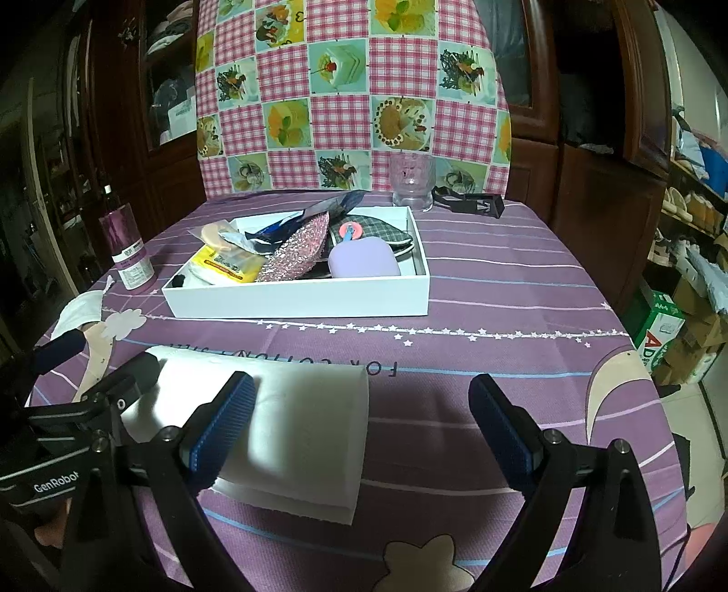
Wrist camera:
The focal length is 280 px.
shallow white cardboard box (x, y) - (295, 303)
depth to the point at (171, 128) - 60.7 cm
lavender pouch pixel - (364, 262)
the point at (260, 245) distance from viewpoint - 31.0 cm
